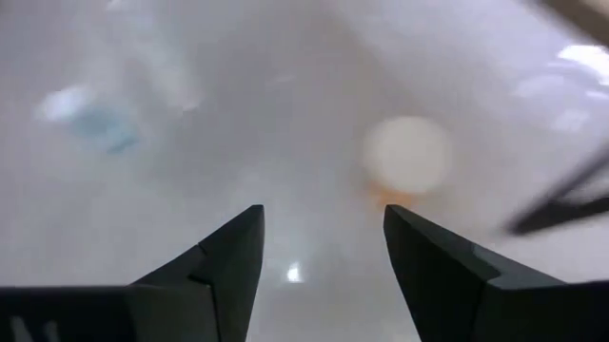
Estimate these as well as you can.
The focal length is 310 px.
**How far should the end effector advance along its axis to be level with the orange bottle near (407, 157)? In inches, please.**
4.8 in

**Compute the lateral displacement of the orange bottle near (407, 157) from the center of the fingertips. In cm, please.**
right by 6.6 cm

